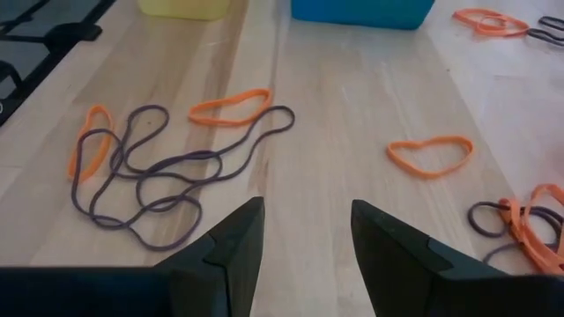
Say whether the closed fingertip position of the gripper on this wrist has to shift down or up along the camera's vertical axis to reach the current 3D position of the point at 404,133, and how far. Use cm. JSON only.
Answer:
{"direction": "up", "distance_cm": 4.1}

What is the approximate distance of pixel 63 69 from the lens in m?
0.291

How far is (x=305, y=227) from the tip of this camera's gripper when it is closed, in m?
0.086

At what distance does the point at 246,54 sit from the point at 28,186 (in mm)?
227

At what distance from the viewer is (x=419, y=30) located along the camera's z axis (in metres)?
0.359

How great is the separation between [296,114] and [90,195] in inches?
6.81

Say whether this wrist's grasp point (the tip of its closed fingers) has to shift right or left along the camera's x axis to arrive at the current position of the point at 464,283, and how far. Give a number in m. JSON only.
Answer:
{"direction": "right", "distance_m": 0.022}

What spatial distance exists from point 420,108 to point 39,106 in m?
0.350

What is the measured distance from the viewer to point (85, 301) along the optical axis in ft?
0.116

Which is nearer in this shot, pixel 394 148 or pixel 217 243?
pixel 217 243

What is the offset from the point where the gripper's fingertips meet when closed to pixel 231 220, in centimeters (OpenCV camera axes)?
(-2.6, -0.1, -2.6)

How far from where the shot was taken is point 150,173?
21.2 centimetres

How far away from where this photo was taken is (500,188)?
21.4 centimetres

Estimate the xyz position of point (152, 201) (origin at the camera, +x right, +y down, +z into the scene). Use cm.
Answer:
(-9.2, 2.9, 20.0)

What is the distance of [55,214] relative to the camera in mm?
192

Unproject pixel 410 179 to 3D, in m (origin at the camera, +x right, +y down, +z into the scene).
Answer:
(0.097, 0.015, 0.217)

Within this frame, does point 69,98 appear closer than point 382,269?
No

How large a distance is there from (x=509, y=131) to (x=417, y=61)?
11.9cm

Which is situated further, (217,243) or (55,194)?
(55,194)

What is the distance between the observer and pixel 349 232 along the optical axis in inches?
7.46

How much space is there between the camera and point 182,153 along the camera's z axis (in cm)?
22.6

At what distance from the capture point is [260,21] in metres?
0.362

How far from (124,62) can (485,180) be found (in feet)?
1.164

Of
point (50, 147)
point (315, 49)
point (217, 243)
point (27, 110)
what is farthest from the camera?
point (315, 49)

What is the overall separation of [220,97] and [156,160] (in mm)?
87

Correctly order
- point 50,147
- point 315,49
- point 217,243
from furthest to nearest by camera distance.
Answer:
point 315,49 > point 50,147 > point 217,243

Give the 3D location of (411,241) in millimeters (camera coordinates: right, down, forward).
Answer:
(32, 21, 71)
